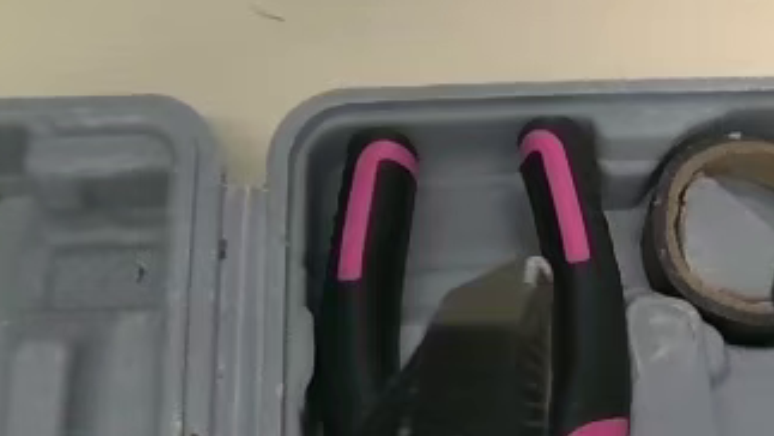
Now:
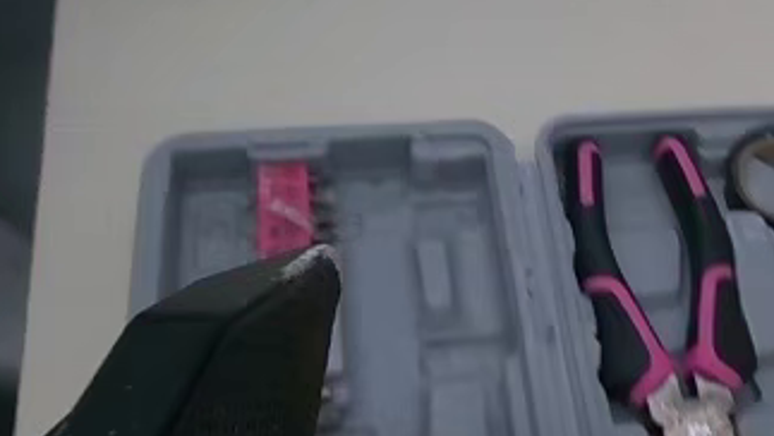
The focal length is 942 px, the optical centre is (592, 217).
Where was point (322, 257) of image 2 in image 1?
on the gripper
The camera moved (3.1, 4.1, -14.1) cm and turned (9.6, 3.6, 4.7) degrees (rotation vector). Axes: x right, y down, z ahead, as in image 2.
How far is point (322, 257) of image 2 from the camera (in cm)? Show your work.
In image 1: it moves with the camera, so can't triangulate
Estimated depth ≈ 9.8 cm
